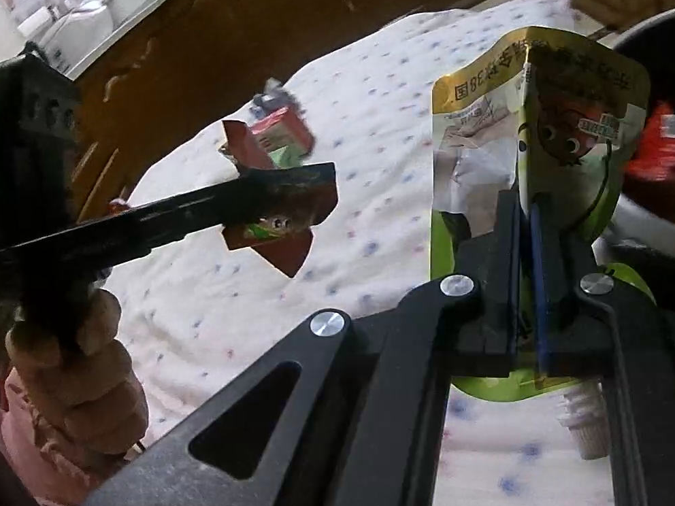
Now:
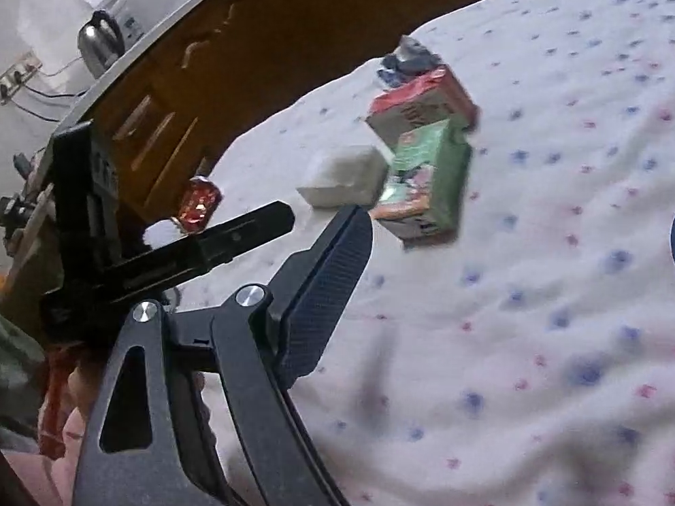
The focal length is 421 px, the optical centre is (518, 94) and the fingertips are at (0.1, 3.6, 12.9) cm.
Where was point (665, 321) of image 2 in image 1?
[391, 291]
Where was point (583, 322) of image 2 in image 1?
[344, 291]
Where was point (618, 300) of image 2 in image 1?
[366, 276]
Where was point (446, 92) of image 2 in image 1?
[287, 126]
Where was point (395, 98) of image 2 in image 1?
[255, 130]
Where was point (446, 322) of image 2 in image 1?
[272, 294]
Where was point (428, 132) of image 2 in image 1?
[272, 158]
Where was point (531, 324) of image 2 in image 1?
[314, 293]
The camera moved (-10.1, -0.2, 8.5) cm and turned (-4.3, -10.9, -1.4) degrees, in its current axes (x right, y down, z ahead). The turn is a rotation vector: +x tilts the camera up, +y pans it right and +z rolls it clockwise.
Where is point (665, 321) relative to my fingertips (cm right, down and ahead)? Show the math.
Match in image 1: (391, 291)
Lens distortion: too large to triangulate
Depth by eye ≈ 16.1 cm
Right of the camera ≈ 6.6 cm
Down from the camera ≈ 10.2 cm
From the fingertips = (right, down, depth) − fingertips = (6.6, 10.2, 16.1) − (0.1, 3.6, 12.9) = (6.5, 6.6, 3.2) cm
Between the fingers? no
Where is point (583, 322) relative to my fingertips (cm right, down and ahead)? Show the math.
Match in image 1: (344, 291)
Lens distortion: too large to triangulate
Depth by eye ≈ 17.9 cm
Right of the camera ≈ 3.1 cm
Down from the camera ≈ 11.0 cm
From the fingertips = (right, down, depth) − fingertips = (3.1, 11.0, 17.9) − (0.1, 3.6, 12.9) = (3.0, 7.4, 5.0) cm
Between the fingers? no
